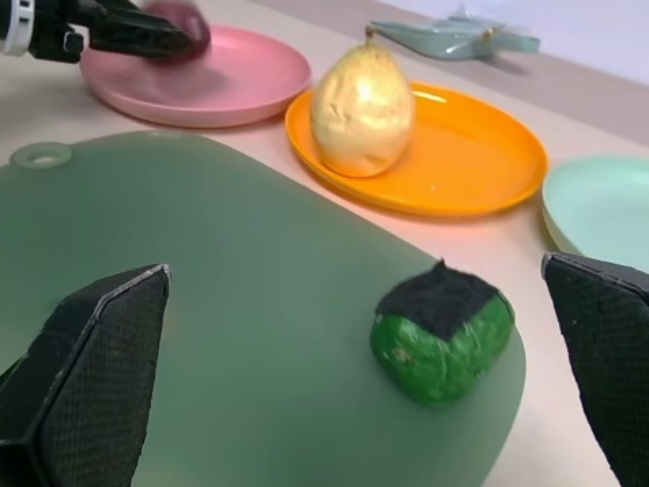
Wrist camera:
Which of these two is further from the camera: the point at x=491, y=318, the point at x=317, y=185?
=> The point at x=317, y=185.
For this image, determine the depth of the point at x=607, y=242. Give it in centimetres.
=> 34.9 cm.
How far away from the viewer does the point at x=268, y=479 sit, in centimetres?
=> 19.6 cm.
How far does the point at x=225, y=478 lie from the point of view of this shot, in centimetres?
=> 19.4 cm.
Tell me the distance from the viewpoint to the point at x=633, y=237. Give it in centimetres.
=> 35.8 cm.
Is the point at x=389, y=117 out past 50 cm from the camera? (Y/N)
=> N.
